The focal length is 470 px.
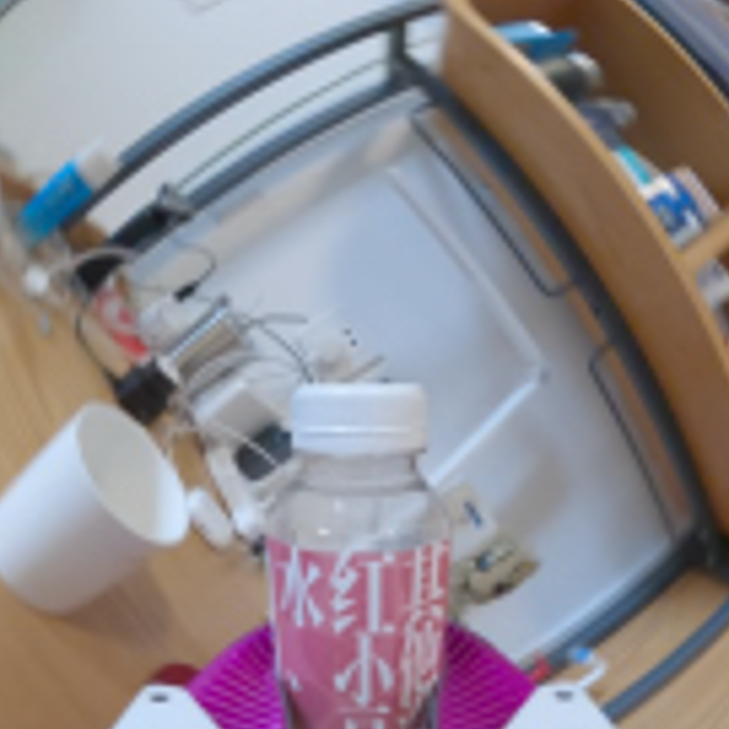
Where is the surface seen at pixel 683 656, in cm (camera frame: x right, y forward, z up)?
(39.6, 38.6, -33.3)

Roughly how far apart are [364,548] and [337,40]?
54.3 cm

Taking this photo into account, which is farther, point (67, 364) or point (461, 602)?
point (461, 602)

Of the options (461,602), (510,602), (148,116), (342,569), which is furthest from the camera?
(148,116)

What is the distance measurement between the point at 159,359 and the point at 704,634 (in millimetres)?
697

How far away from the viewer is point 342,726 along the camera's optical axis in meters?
0.09

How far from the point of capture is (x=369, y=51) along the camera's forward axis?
67.6cm

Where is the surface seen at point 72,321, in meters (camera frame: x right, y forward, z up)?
(-0.281, 0.396, 0.051)

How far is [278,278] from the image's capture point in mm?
626

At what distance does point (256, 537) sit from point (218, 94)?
47.2 cm

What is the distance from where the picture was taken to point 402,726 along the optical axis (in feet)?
0.31

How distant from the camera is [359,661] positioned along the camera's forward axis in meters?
0.09

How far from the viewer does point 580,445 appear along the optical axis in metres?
0.62

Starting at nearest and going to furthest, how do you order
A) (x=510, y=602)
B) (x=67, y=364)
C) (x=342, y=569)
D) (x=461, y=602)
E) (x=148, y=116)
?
1. (x=342, y=569)
2. (x=67, y=364)
3. (x=461, y=602)
4. (x=510, y=602)
5. (x=148, y=116)

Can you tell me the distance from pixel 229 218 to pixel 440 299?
0.31 metres

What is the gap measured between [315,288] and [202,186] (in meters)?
0.22

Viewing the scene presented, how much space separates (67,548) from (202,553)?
0.23 metres

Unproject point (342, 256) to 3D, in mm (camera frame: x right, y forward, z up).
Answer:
(-28, 629, 147)

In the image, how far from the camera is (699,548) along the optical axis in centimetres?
52.9

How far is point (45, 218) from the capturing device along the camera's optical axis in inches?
13.96

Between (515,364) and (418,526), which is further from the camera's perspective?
(515,364)

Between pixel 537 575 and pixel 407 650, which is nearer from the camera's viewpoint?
pixel 407 650

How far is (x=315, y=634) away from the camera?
0.315 ft
